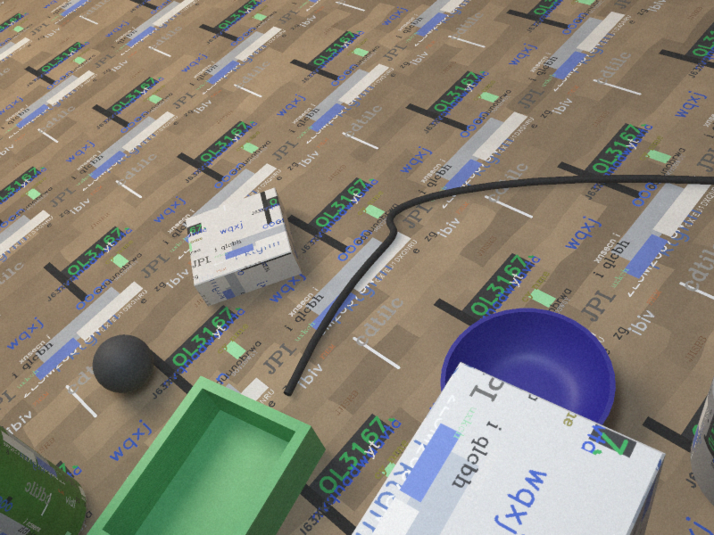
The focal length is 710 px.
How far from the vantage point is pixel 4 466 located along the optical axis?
40.1 centimetres

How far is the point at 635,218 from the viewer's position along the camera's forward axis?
1.717 ft

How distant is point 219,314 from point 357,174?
0.568 ft

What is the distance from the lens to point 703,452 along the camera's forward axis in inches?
14.58

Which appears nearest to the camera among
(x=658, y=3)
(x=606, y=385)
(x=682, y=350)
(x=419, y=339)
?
(x=606, y=385)

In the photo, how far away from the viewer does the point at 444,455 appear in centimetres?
21.7

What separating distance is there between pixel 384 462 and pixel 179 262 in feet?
0.857

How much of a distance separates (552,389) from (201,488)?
0.778 ft

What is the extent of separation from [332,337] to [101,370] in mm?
166

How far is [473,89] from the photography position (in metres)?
0.656

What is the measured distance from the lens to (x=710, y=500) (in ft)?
1.263

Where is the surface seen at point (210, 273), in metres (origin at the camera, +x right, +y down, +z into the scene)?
(-0.114, 0.004, 0.547)

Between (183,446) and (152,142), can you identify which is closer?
(183,446)

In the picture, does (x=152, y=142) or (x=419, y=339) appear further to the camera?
(x=152, y=142)

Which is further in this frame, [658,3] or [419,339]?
[658,3]

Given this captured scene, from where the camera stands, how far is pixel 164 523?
45.5cm

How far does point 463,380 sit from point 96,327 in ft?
1.402

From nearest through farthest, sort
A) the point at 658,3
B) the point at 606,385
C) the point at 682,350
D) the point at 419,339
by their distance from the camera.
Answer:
the point at 606,385
the point at 682,350
the point at 419,339
the point at 658,3

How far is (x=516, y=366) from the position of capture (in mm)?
466

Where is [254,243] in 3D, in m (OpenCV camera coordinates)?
(-0.080, -0.019, 0.555)

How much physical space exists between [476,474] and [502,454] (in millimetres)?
10

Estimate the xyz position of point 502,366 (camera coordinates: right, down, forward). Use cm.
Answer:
(9.6, 6.6, 46.9)

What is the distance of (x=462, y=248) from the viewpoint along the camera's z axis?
54.3 centimetres
